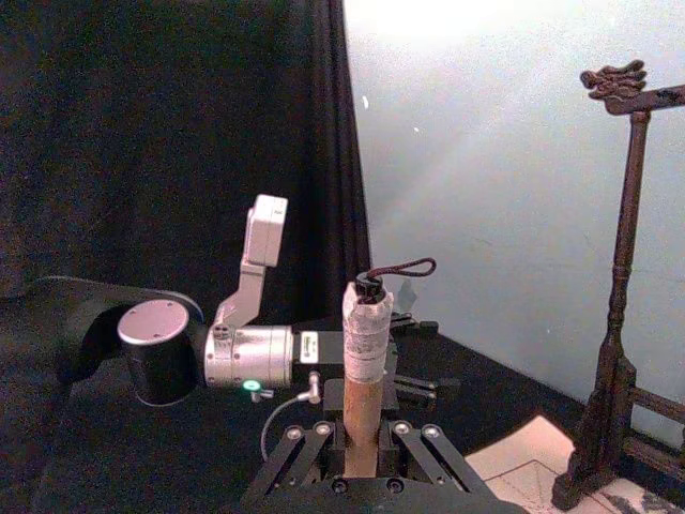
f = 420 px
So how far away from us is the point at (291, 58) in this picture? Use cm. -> 91.8 cm
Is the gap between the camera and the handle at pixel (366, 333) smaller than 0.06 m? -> no
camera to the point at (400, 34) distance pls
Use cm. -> 77.5 cm
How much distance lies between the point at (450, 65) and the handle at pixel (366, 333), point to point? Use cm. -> 66.8 cm
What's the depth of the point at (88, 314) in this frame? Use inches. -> 14.7 in
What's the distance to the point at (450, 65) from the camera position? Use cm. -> 67.1 cm
